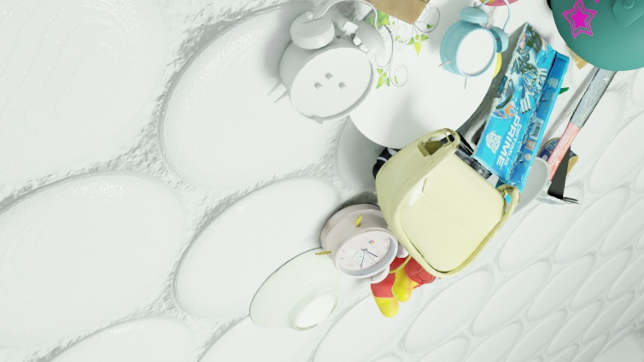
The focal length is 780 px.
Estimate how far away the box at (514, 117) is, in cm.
121.1
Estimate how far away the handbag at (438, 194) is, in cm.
112.1
